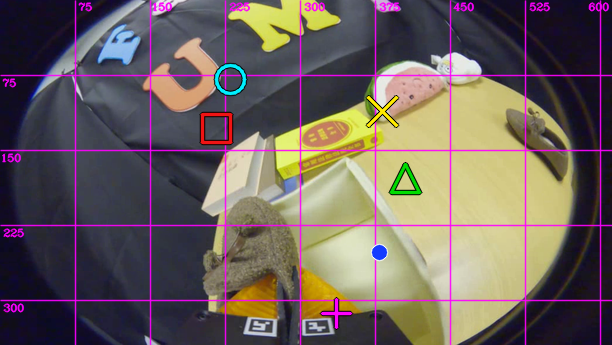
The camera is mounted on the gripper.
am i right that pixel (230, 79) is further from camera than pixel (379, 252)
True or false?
True

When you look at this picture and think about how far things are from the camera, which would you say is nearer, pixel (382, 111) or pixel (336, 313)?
Pixel (336, 313)

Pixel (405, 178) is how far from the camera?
Roughly 12.9 inches

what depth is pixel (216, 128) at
Roughly 28.4 inches

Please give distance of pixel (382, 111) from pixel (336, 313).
Roughly 20.0 inches

